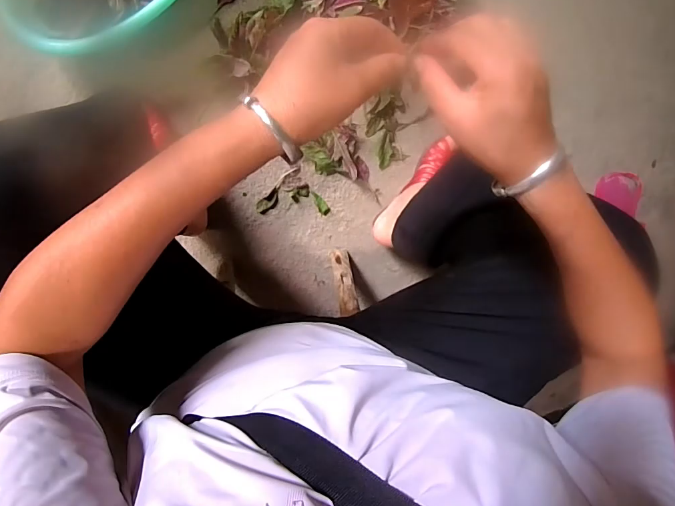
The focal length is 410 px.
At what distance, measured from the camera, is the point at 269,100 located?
0.713 ft

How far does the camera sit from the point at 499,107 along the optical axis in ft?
0.702

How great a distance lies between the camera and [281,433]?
202 millimetres

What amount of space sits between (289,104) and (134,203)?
10.0cm

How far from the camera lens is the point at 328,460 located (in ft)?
0.618

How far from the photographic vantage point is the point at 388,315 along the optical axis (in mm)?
436

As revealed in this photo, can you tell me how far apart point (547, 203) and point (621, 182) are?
2.340ft

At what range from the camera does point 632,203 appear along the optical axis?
30.35 inches

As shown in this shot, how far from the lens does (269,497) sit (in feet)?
0.502

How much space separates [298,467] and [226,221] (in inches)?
20.68

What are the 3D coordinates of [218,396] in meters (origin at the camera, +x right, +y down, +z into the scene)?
(-0.085, 0.099, 0.266)

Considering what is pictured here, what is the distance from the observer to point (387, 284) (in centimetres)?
75.6

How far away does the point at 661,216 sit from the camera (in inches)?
34.21

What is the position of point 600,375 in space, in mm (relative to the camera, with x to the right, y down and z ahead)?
(215, 106, 280)

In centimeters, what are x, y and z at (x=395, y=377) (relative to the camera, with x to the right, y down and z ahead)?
(3.7, 8.1, 25.8)
